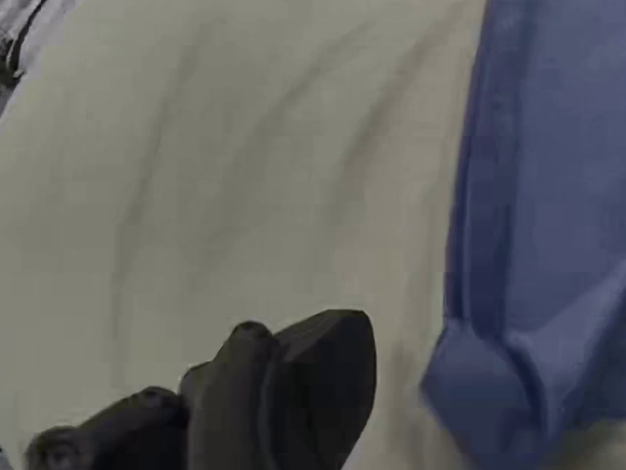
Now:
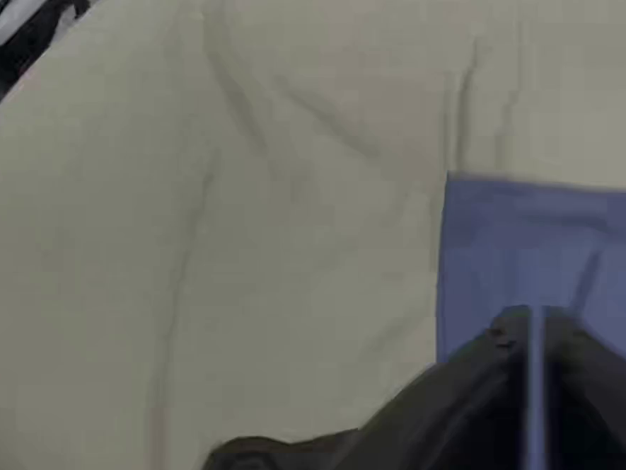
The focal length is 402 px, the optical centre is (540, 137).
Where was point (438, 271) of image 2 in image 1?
[493, 39]
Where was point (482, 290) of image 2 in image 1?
[558, 52]
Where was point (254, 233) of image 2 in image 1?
[259, 56]
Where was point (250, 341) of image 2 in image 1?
[242, 175]
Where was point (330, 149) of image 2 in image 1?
out of view
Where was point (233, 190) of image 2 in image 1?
[239, 26]
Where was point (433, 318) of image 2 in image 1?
[490, 93]
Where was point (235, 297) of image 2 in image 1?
[230, 129]
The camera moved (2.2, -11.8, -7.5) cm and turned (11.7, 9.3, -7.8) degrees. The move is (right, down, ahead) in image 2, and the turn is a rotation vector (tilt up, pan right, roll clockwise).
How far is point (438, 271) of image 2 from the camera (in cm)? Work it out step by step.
In image 1: (493, 39)
Lens distortion: too large to triangulate
Depth ≈ 29.4 cm
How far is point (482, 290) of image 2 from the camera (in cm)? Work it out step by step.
In image 1: (558, 52)
Lens distortion: too large to triangulate
Depth ≈ 29.0 cm
